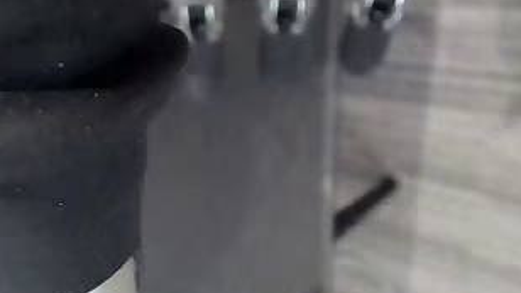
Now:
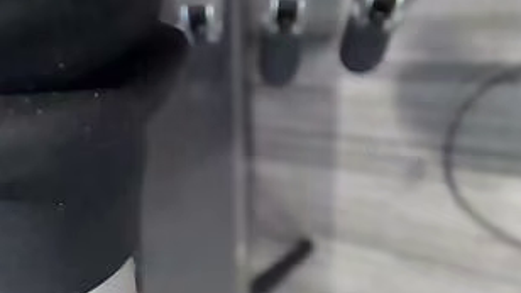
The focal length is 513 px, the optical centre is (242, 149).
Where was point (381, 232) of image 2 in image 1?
[472, 171]
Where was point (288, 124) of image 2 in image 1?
hidden
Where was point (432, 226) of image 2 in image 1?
out of view
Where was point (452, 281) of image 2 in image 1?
out of view
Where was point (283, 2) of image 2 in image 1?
on the gripper
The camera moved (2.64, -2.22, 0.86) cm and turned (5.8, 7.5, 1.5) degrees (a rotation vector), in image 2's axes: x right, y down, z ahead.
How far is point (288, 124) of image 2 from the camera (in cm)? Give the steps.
Same point in image 1: hidden, so can't triangulate
Depth by eye: about 79.6 cm
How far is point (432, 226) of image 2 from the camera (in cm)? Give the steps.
Same point in image 1: out of view, so can't triangulate
Depth by eye: about 70.6 cm
